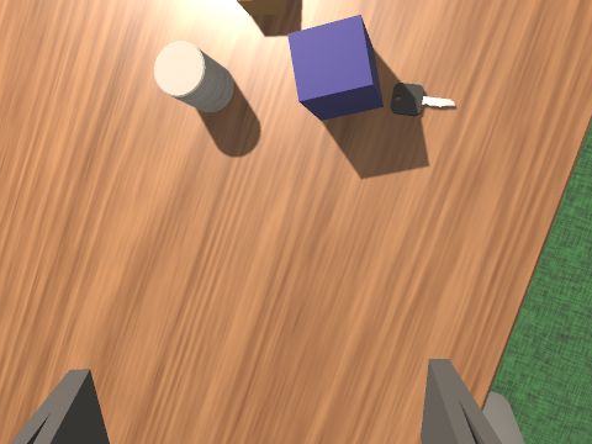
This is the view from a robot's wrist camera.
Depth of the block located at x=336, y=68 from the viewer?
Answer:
Around 31.1 cm.
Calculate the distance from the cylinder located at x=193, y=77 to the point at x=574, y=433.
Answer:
Around 118.2 cm.
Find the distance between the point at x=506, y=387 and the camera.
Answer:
Around 117.2 cm.
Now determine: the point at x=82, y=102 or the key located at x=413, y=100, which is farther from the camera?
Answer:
The point at x=82, y=102.
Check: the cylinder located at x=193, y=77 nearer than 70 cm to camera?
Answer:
Yes.
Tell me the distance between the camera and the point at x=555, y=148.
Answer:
Around 33.4 cm.
